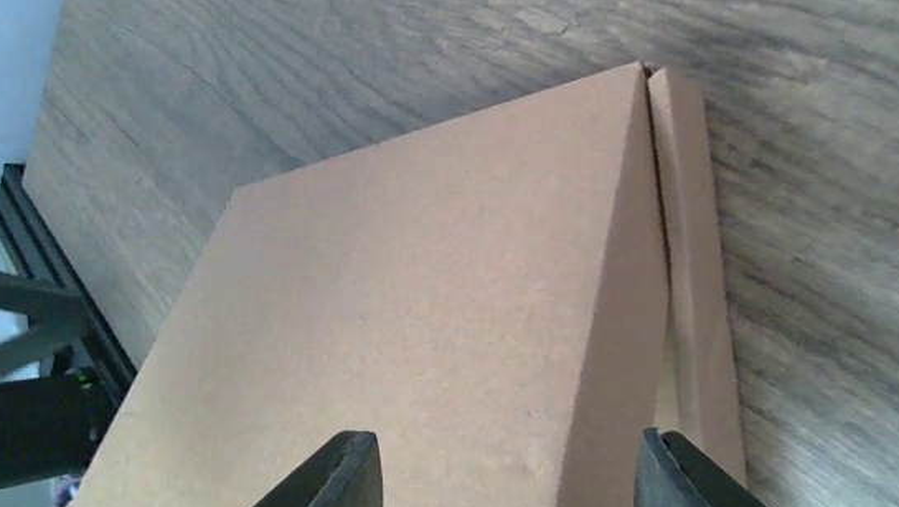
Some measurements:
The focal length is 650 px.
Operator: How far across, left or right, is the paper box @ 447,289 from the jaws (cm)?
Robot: left by 1.5 centimetres
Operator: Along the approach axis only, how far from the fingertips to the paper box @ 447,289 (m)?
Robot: 0.071 metres
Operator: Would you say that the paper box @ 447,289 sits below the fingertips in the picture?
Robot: no
